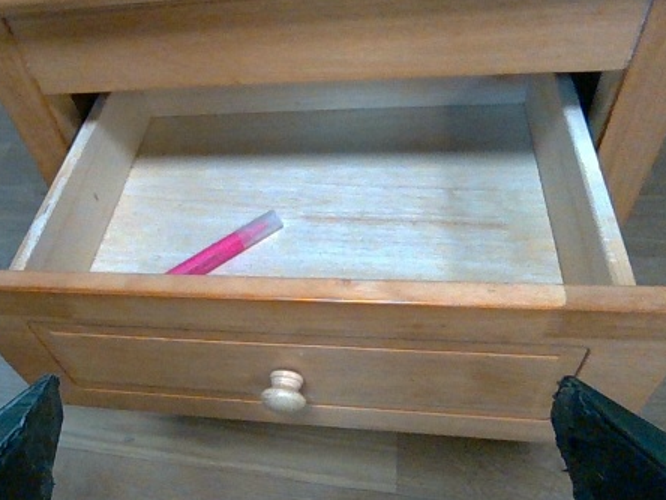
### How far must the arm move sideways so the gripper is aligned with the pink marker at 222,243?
Left 2.5 cm.

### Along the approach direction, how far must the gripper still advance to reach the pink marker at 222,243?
Roughly 30.6 cm.

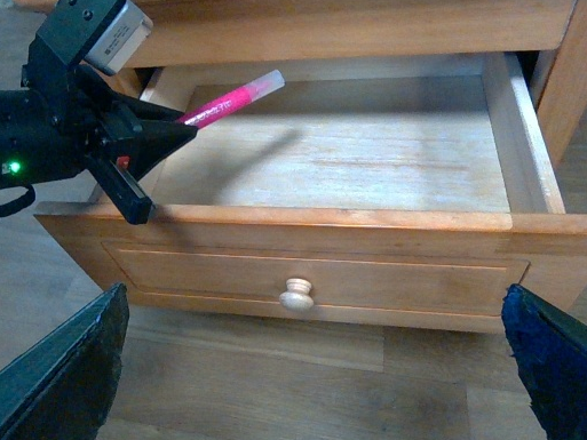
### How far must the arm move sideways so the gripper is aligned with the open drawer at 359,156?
Right 8.0 cm.

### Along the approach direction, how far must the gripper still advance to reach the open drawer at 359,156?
Roughly 32.7 cm.

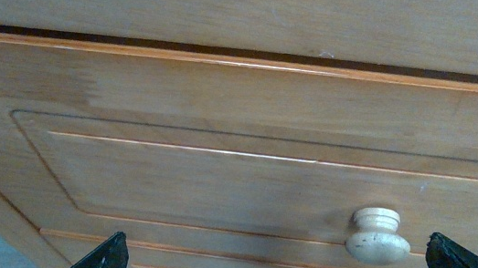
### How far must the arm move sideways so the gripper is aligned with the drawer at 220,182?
Left 1.6 cm.

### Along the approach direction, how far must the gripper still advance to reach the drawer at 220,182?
Roughly 4.8 cm.

